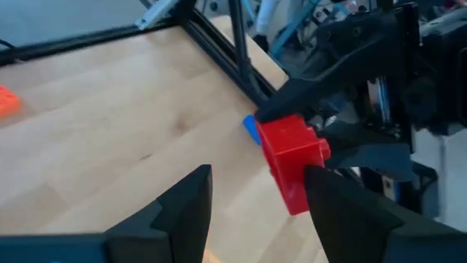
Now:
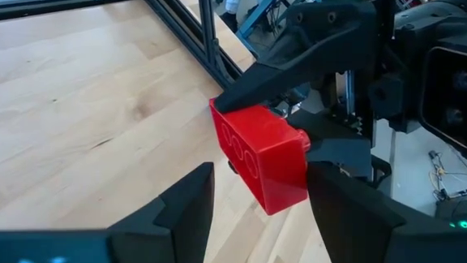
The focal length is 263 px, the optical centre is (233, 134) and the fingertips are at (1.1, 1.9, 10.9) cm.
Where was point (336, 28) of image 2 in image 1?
[362, 41]
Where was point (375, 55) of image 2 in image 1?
[404, 62]
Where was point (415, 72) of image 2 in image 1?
[447, 74]
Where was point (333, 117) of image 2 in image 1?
[370, 126]
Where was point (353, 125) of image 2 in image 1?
[390, 131]
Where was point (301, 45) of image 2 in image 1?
[330, 60]
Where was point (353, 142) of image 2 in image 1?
[390, 147]
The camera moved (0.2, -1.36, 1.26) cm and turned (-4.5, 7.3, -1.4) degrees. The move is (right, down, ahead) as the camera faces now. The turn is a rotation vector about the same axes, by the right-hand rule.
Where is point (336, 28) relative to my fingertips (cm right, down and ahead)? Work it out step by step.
In image 1: (362, 41)
Lens distortion: small
With the camera's turn undone = (362, 41) rotated by (4.5, -7.3, 1.4) degrees = (328, 25)
Disparity in x = 328 - 336 = -8 px, too small to triangulate
Depth ≈ 13.6 cm
Right of the camera = (x - centre x) × depth / focal length = (336 - 233) × 13.6 / 263 = 5.3 cm
Down from the camera = (y - centre y) × depth / focal length = (28 - 134) × 13.6 / 263 = -5.5 cm
Offset = (right, down, depth) - fingertips = (5.3, -5.5, 13.6) - (1.1, 1.9, 10.9) = (4.2, -7.4, 2.7) cm
Between the fingers? no
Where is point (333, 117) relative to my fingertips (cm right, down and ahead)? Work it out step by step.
In image 1: (370, 126)
Lens distortion: small
With the camera's turn undone = (370, 126) rotated by (4.5, -7.3, 1.4) degrees = (331, 109)
Disparity in y = 109 - 117 = -8 px, too small to triangulate
Depth ≈ 17.9 cm
Right of the camera = (x - centre x) × depth / focal length = (333 - 233) × 17.9 / 263 = 6.8 cm
Down from the camera = (y - centre y) × depth / focal length = (117 - 134) × 17.9 / 263 = -1.2 cm
Offset = (right, down, depth) - fingertips = (6.8, -1.2, 17.9) - (1.1, 1.9, 10.9) = (5.7, -3.1, 7.0) cm
Between the fingers? no
